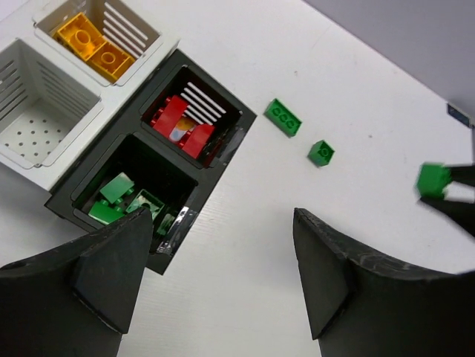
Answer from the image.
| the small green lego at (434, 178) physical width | 3 cm. |
